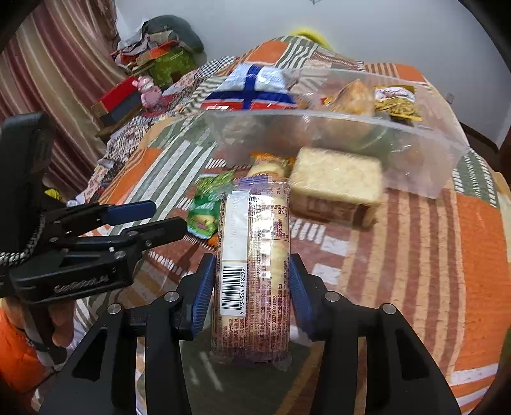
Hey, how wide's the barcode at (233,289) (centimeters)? 1.4 cm
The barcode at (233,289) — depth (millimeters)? 100 mm
